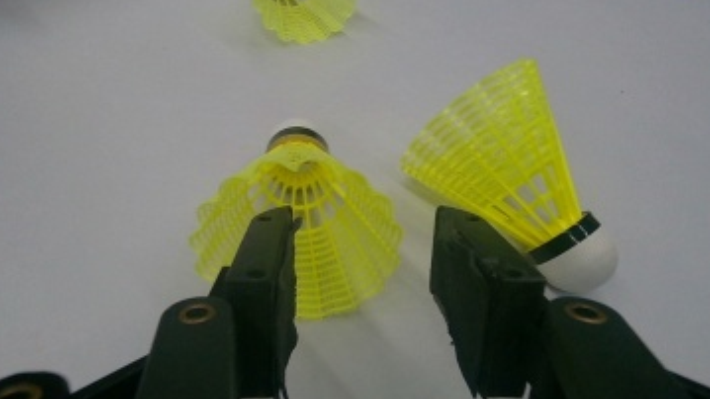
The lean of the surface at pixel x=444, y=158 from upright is 9°.
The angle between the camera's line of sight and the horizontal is 52°.
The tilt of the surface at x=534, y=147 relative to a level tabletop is 42°.
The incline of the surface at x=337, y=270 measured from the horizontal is 15°.
